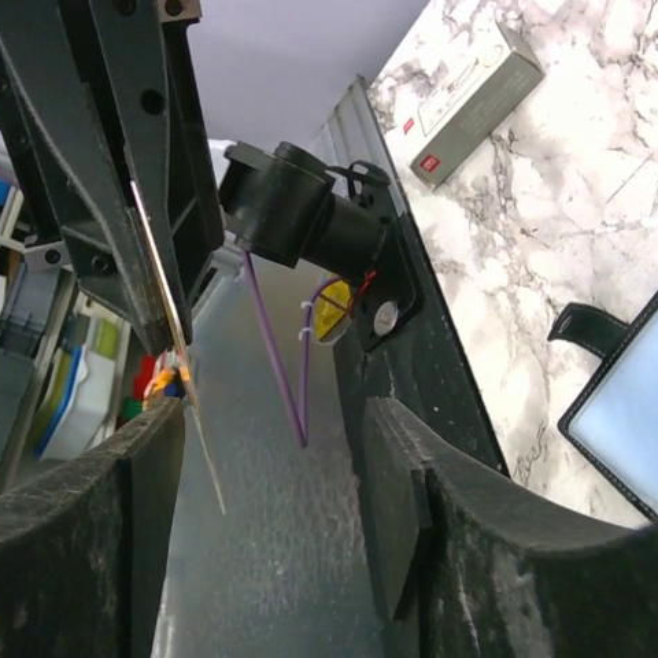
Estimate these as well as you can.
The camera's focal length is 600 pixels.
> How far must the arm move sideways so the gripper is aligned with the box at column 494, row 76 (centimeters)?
14.3 right
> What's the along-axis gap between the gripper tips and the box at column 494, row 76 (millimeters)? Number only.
317
